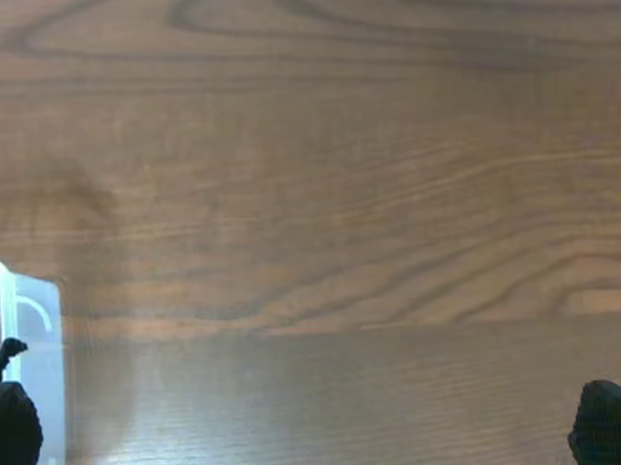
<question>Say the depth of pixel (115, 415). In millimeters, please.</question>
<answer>409 mm.</answer>
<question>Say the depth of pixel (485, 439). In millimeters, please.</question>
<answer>407 mm.</answer>
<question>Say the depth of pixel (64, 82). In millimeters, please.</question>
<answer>447 mm.</answer>
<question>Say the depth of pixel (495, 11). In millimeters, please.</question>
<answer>456 mm.</answer>
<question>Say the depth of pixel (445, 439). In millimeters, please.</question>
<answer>407 mm.</answer>
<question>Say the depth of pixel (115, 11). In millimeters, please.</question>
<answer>455 mm.</answer>
